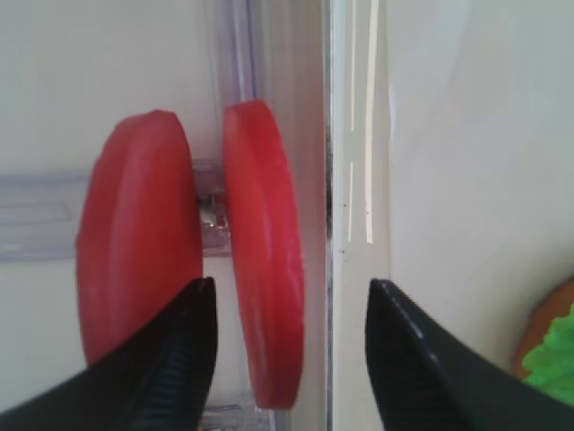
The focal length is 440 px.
Relative to the camera, the point at <145, 294> sits at a depth of 3.8 inches.
The camera is separated from the point at <357, 322> by 7.5 inches.
Along the camera's viewing axis, the point at <11, 142> is 6.2 inches out.
The picture puts the point at <492, 96> at a depth of 6.4 inches.
